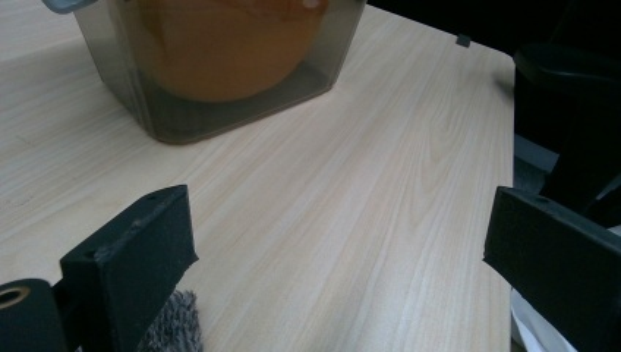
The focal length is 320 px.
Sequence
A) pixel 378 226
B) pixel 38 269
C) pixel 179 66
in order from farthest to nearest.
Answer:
pixel 378 226
pixel 179 66
pixel 38 269

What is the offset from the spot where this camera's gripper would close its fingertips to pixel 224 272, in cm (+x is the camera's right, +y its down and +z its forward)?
(-5.7, 4.6, 6.3)

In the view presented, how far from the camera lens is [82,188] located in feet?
0.65

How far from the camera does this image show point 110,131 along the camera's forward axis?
237mm

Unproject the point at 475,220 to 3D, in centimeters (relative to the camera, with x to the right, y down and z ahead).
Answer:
(12.3, 3.3, 23.7)

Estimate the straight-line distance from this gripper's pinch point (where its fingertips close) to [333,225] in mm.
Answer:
102

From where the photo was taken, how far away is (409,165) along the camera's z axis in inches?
10.57

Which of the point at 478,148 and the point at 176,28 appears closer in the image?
the point at 176,28

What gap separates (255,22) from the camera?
0.686 feet

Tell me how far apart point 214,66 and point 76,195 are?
0.12 metres

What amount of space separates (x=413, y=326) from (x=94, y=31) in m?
0.27

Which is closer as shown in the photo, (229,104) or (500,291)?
(500,291)

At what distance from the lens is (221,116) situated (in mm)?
244

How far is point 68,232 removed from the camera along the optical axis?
176 mm

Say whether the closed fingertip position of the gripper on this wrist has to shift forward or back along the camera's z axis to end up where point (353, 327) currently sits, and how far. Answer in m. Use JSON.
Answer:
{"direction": "forward", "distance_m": 0.054}

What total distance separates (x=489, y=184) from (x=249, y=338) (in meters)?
0.23

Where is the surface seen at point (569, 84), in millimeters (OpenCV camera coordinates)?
(285, -101, 348)

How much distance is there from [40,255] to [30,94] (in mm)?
157

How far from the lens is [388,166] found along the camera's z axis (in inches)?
10.36

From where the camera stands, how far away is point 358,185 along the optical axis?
242 millimetres

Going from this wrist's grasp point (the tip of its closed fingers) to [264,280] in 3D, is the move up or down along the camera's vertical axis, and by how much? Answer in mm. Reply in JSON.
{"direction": "down", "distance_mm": 51}

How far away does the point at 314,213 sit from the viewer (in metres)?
0.22

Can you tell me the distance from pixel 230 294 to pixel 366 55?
342 mm

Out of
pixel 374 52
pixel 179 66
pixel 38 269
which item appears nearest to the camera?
pixel 38 269

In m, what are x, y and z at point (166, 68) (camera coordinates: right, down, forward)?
(-0.087, -0.065, 0.192)

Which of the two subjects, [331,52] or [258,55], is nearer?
[258,55]

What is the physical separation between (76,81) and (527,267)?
33.5 centimetres
